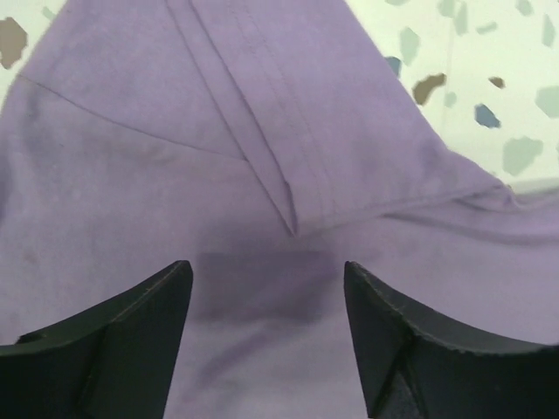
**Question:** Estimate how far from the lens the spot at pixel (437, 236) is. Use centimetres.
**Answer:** roughly 17.5 centimeters

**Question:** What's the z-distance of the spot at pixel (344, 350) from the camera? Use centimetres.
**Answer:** roughly 17.7 centimeters

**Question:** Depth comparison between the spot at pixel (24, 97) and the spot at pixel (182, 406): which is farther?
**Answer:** the spot at pixel (182, 406)

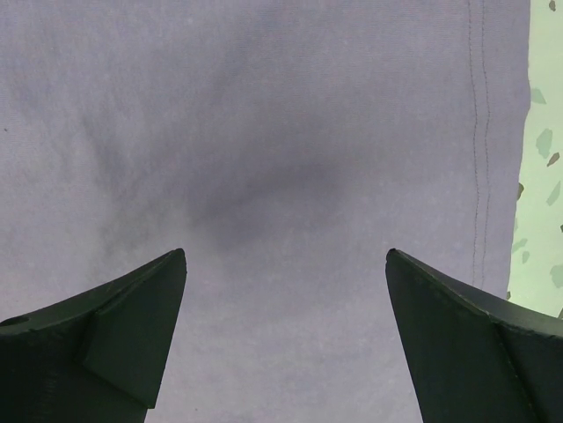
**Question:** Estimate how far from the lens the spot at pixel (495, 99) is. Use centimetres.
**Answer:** roughly 17.7 centimeters

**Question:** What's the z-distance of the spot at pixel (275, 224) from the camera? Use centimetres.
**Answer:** roughly 18.6 centimeters

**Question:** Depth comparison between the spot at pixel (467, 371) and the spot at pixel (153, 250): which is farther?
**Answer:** the spot at pixel (153, 250)

